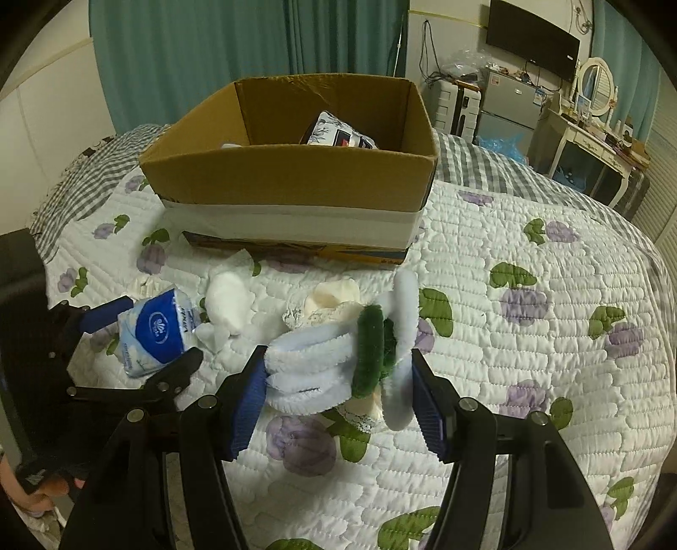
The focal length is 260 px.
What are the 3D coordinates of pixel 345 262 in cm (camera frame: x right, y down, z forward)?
(0.6, -1.8, 22.9)

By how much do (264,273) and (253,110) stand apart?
8.71 inches

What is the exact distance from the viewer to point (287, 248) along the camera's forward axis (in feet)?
0.717

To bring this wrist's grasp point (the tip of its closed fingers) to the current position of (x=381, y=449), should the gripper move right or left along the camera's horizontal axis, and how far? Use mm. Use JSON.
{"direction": "right", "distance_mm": 27}

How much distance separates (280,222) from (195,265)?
0.111 meters

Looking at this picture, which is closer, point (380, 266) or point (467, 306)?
point (467, 306)

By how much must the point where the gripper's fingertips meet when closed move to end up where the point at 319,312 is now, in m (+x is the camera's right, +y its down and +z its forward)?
(-0.012, -0.019, 0.029)

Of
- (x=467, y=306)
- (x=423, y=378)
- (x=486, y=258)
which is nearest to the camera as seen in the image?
(x=423, y=378)

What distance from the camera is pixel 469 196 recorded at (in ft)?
0.898

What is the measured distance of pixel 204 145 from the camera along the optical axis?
0.220m

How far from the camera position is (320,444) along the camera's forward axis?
143 millimetres

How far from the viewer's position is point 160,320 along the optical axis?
15.7 centimetres

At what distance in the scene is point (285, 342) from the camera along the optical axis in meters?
0.111

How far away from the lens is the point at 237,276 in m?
0.193

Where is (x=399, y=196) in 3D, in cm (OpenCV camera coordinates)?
(3.8, -5.5, 15.4)

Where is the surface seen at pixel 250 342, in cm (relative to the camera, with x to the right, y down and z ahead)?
(-6.5, 4.3, 18.1)

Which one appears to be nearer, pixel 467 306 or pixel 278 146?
pixel 278 146

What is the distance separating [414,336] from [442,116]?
66.69 inches

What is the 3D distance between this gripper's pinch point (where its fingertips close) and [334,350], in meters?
0.031

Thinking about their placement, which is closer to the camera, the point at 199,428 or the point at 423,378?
the point at 199,428

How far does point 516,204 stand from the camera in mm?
258

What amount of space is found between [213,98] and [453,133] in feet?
5.296

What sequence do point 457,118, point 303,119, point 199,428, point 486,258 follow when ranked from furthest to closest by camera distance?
1. point 457,118
2. point 303,119
3. point 486,258
4. point 199,428

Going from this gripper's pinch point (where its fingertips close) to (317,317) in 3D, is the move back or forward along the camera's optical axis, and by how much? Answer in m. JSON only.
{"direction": "forward", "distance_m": 0.024}

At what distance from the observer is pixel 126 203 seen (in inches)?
11.52

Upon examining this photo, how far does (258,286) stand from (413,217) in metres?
0.136

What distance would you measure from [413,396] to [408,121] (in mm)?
259
